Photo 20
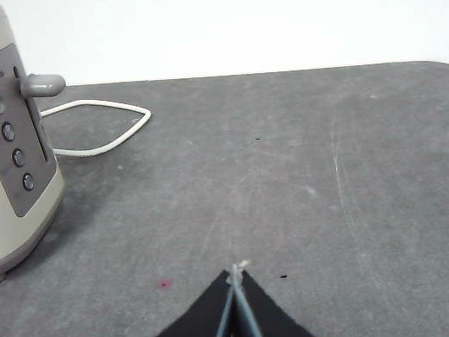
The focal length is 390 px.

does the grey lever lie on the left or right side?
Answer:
left
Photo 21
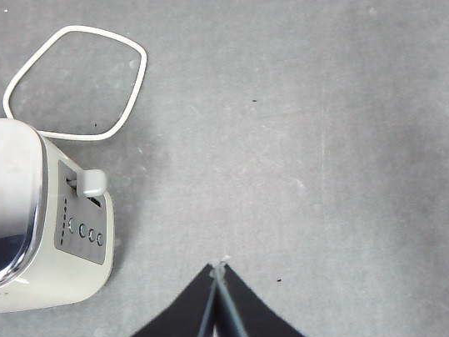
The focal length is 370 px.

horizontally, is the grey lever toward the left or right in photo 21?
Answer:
left
